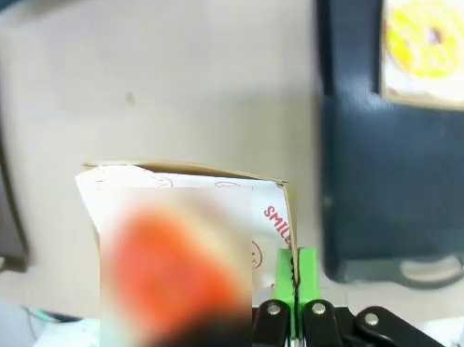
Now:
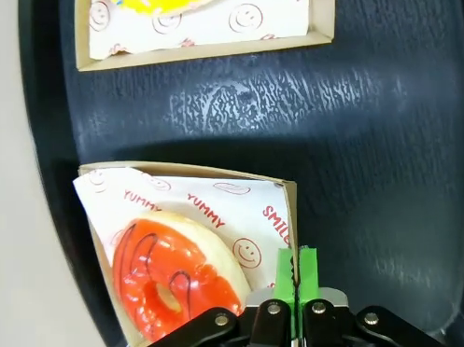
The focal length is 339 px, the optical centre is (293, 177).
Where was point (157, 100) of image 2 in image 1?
[395, 116]
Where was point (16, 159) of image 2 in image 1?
[268, 138]
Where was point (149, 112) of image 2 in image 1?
[390, 122]
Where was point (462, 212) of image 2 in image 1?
out of view
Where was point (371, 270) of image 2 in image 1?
out of view
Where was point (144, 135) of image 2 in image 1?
[384, 134]
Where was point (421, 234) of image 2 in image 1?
out of view
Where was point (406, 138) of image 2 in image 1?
out of view
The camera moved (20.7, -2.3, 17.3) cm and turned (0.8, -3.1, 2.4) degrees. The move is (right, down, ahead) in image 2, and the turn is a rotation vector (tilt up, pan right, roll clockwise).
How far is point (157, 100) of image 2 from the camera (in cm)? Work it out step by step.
Match in image 1: (395, 116)
Lens distortion: too large to triangulate
Estimated depth ≈ 18.1 cm
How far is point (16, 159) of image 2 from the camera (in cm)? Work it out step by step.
Match in image 1: (268, 138)
Lens distortion: too large to triangulate
Estimated depth ≈ 20.2 cm
